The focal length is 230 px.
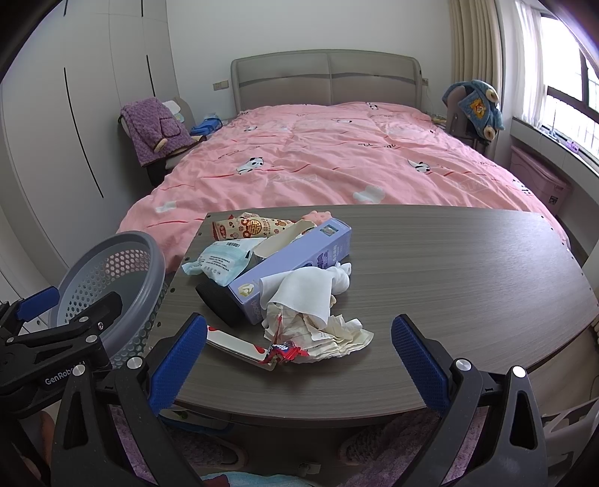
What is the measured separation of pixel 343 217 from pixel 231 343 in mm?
246

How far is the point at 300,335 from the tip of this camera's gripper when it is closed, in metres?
0.07

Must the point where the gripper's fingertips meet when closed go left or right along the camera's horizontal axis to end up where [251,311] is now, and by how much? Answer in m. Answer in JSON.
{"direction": "left", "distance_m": 0.048}

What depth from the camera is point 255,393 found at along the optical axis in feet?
0.58

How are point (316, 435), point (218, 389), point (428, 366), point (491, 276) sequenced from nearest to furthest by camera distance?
point (428, 366) → point (218, 389) → point (491, 276) → point (316, 435)

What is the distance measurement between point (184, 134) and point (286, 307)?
168.6cm

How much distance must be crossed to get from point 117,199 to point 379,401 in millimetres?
1769

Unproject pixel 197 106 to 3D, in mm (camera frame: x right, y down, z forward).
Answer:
(-1126, -1586, 1988)

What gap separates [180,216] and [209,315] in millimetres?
395

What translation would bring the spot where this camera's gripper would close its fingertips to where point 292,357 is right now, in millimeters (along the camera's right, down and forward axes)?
(-6, 43, 31)

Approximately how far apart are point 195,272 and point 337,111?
5.616 feet

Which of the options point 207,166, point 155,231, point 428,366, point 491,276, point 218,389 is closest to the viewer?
point 428,366

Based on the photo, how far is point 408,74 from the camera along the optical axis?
5.177 ft

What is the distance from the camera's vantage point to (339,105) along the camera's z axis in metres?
1.74

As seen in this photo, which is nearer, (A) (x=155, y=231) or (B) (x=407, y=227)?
(B) (x=407, y=227)

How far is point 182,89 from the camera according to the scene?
6.011 ft

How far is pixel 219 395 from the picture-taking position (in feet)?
0.58

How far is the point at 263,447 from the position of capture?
1.761 feet

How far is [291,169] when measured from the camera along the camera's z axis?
66.9cm

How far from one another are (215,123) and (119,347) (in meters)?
2.07

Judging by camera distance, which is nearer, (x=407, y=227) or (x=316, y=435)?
(x=407, y=227)

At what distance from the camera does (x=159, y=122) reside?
3.709 feet

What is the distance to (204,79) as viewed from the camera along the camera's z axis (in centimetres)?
178.8

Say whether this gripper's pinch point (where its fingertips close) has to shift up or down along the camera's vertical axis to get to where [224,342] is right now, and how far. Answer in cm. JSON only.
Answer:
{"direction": "down", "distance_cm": 5.1}

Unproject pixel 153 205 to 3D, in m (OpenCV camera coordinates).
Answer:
(-0.458, -0.144, 0.605)

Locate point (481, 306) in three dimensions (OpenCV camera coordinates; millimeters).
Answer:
(221, 68, 209)

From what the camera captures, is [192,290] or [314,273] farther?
[192,290]
